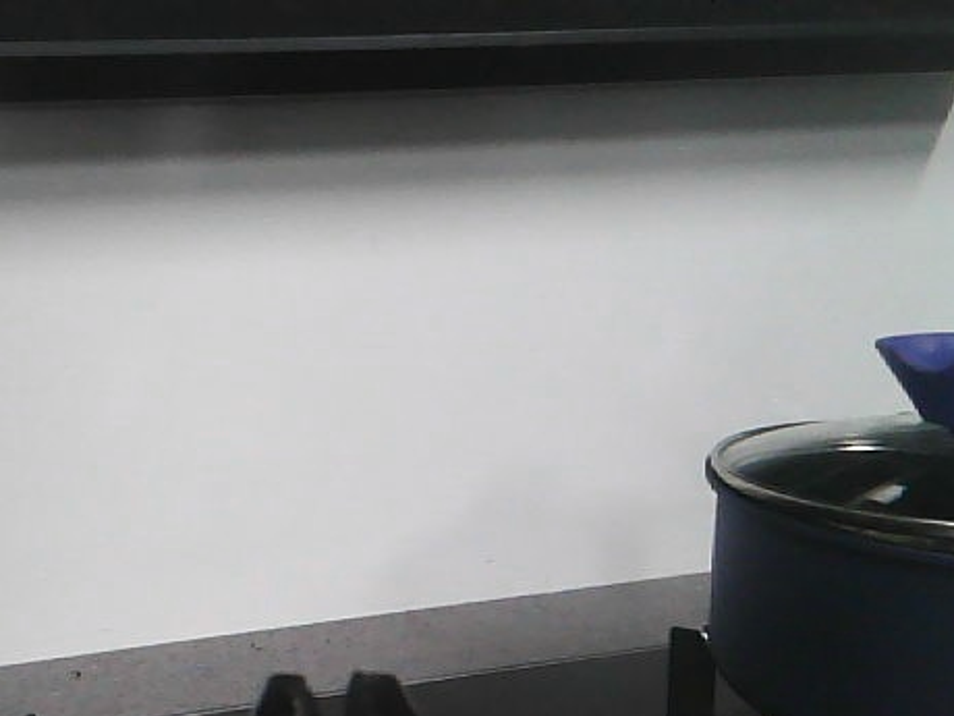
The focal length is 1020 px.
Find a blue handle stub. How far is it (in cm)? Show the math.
Position in the image: (944, 368)
Opposite edges: (934, 333), (934, 422)
Size in pixels = 422 - 333 = 89 px
True size ≈ 3.2 cm
Distance = focal length * true size / size in pixels = 1020 * 3.2 / 89 = 36.7 cm
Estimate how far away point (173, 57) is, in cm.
45.5
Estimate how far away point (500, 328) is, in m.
0.602
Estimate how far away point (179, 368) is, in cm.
55.9
